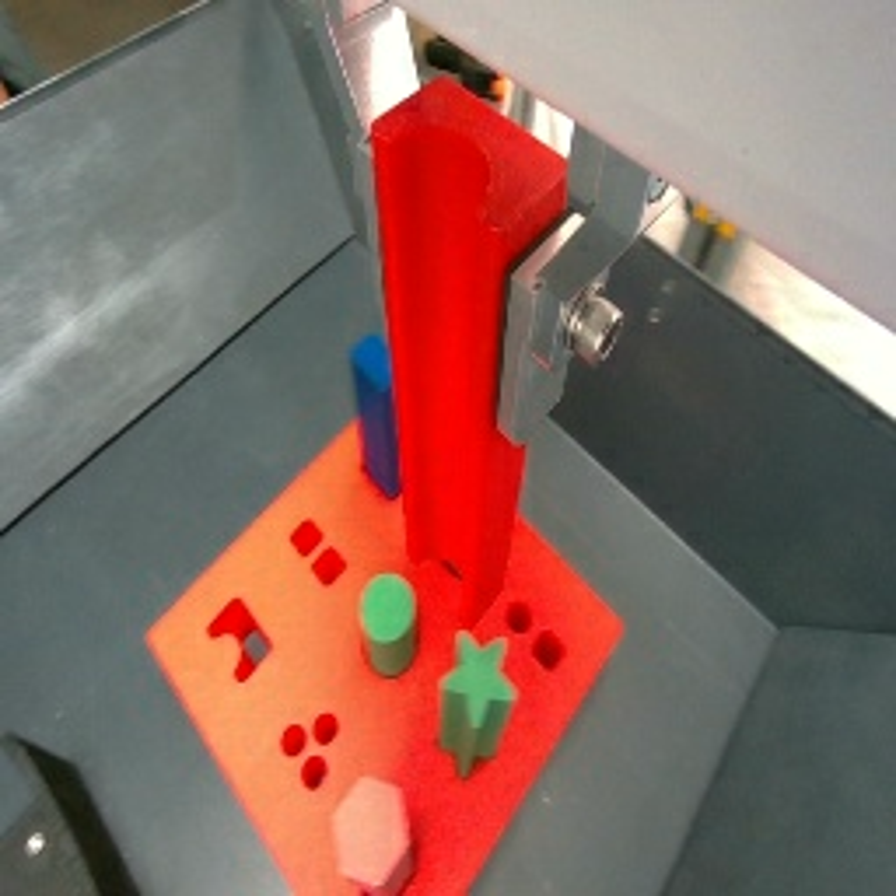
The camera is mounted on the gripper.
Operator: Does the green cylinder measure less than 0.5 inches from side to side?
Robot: no
